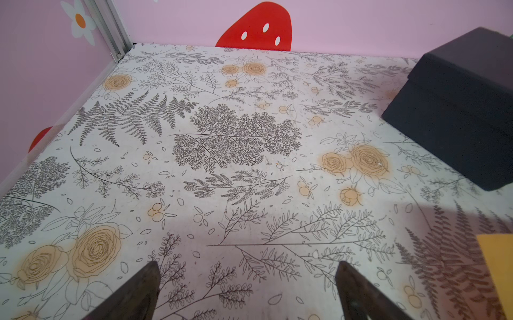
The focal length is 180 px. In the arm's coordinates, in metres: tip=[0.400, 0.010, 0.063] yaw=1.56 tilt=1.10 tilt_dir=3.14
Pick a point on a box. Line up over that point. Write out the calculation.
Box: pixel (451, 108)
Where the gripper would land: (248, 284)
Gap right in the image ≈ 0.207 m
Gap up in the image ≈ 0.136 m
Image right, in the arm's axes = (cos(yaw), sin(yaw)) = (cos(1.56), sin(1.56)) = (0.011, 1.000)
Image up, in the arm's axes = (-sin(yaw), cos(yaw)) = (-1.000, 0.011)
Move = gap right × image right + gap up × image up = 0.207 × (0.011, 1.000) + 0.136 × (-1.000, 0.011) = (-0.134, 0.208) m
Target = tip + move = (0.400, 0.010) + (-0.134, 0.208) = (0.266, 0.218) m
Length of the move = √((-0.134)² + 0.208²) = 0.247 m
Lined up already (within 0.02 m)? 0.247 ≥ 0.02, so no
